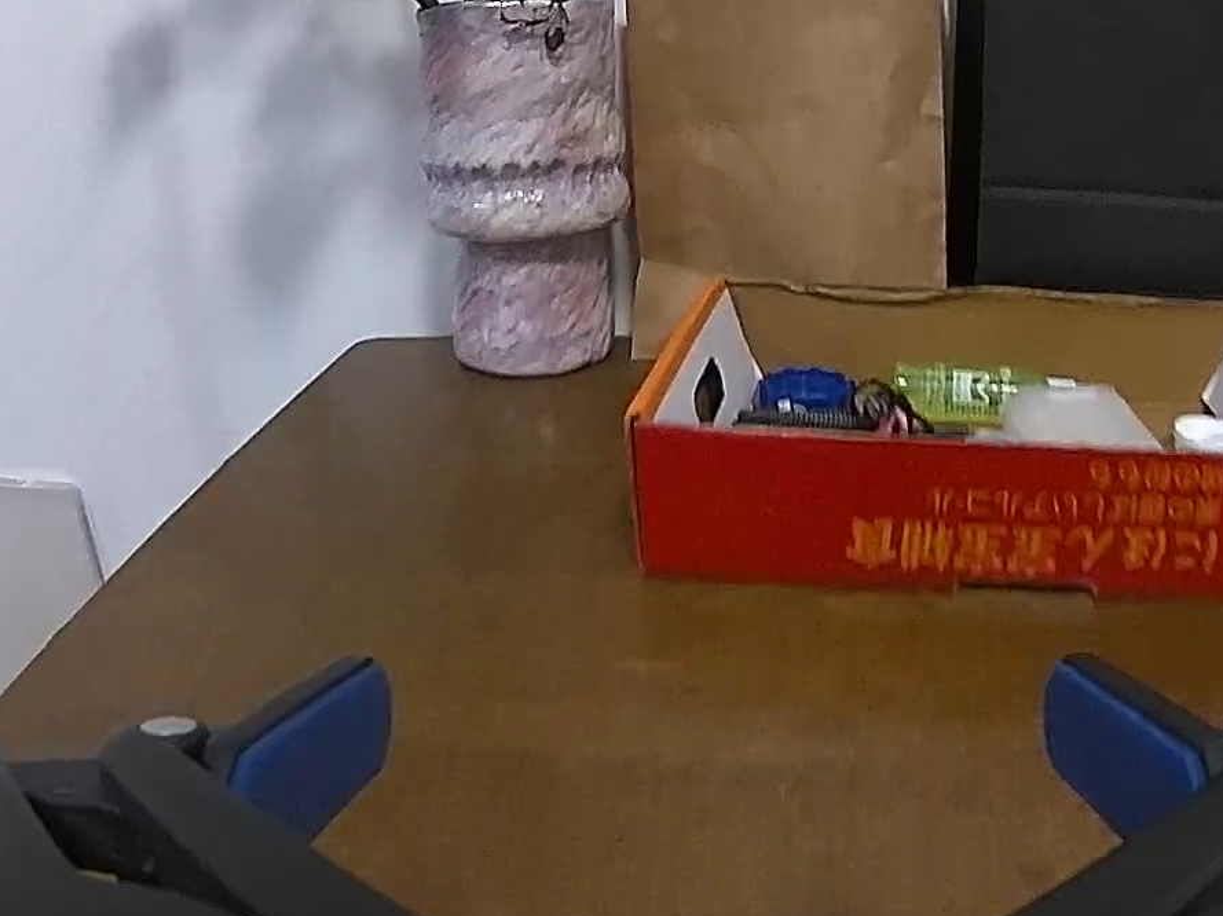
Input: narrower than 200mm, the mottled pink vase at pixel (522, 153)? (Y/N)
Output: Y.
